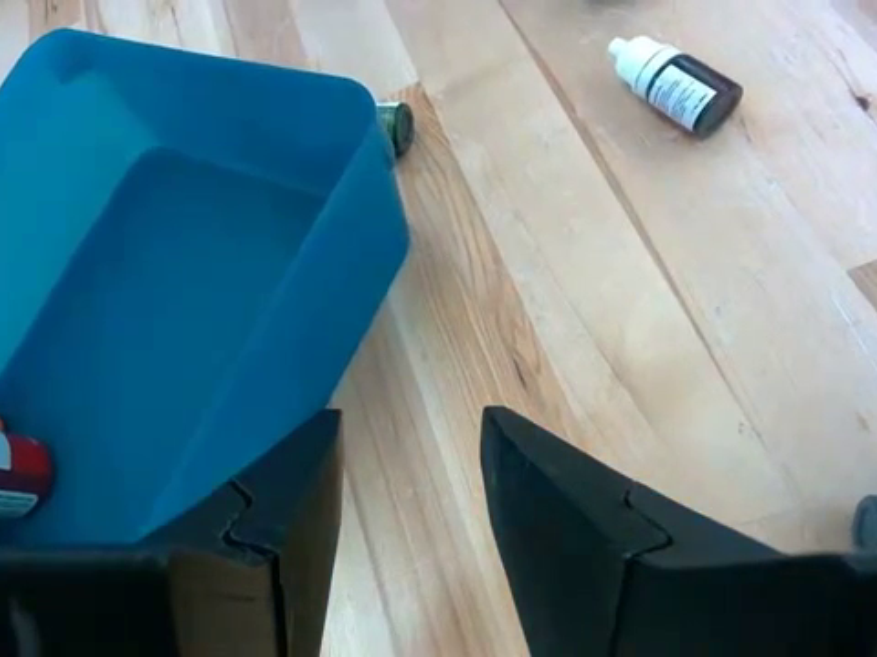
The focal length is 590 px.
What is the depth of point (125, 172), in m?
0.301
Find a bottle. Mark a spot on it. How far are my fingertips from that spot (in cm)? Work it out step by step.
Where the fingertips would meet: pixel (416, 437), depth ≈ 11.0 cm
Bottle: pixel (673, 81), depth ≈ 19.2 cm
Ahead = object depth - fingertip depth = 19.2 - 11.0 = 8.2 cm
Right of the fingertips ≈ 9.2 cm
Down from the fingertips ≈ -10.2 cm
Total distance = sqrt(ahead^2 + right^2 + down^2) = sqrt(8.2^2 + 9.2^2 + (-10.2)^2) = 16.0 cm
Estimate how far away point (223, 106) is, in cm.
23.2
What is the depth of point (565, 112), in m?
0.223
